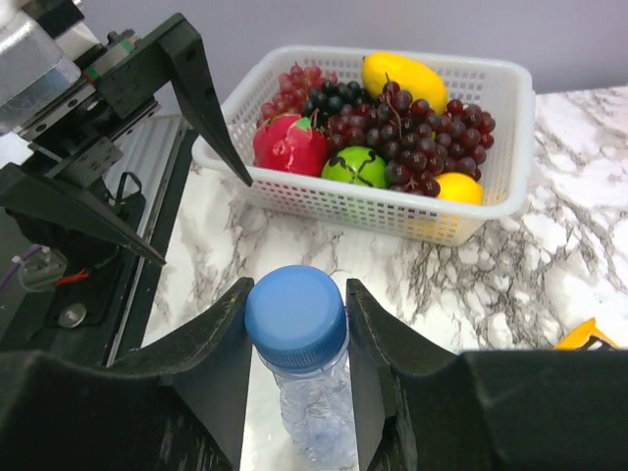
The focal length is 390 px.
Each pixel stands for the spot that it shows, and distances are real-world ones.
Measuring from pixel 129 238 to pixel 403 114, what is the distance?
320 millimetres

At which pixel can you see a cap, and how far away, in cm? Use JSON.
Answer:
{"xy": [294, 316], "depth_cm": 11.9}

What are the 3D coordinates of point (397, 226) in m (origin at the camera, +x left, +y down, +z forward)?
(-0.089, -0.013, 0.425)

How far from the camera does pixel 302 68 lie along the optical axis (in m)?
0.561

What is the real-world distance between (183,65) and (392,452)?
0.215 meters

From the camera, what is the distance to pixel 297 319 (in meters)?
0.118

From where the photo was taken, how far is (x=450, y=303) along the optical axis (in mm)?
398

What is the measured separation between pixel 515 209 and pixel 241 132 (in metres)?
0.336

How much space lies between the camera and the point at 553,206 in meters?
0.461

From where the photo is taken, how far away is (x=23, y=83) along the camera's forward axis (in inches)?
5.55

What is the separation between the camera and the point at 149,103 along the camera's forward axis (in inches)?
10.55

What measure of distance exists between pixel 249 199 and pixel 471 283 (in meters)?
0.279

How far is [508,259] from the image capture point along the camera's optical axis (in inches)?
16.63

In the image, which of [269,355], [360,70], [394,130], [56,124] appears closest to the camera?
[269,355]

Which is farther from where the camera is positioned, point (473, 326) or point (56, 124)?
point (473, 326)

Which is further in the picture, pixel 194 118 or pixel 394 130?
pixel 394 130

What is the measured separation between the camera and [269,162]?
44.4 cm

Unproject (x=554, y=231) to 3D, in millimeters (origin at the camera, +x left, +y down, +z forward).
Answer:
(-274, -7, 439)
